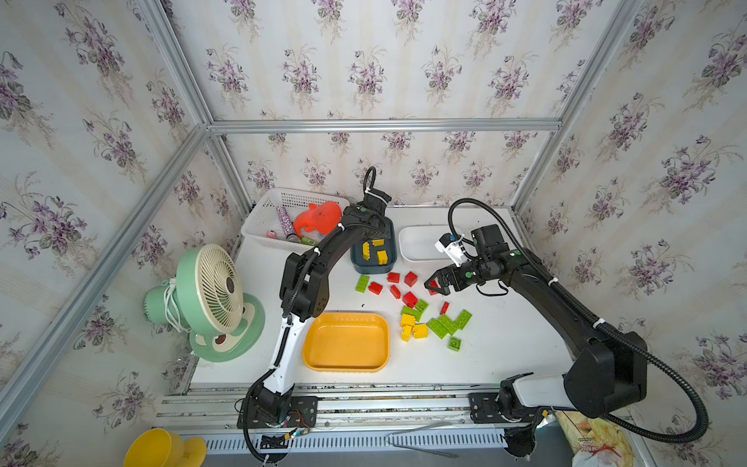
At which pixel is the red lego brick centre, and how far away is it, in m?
(409, 299), 0.938 m
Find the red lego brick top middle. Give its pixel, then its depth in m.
(411, 278), 0.977 m
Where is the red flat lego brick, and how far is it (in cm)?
(393, 290), 96.2 cm
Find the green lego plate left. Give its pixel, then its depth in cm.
(361, 286), 99.5 cm
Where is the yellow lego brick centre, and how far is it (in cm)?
(406, 319), 89.5 cm
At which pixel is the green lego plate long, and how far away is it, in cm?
(434, 325), 89.6 cm
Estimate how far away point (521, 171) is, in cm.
117.3
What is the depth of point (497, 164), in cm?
115.1
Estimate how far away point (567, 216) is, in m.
1.007
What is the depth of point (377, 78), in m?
0.923
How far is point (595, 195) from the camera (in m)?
0.876
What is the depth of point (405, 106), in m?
0.981
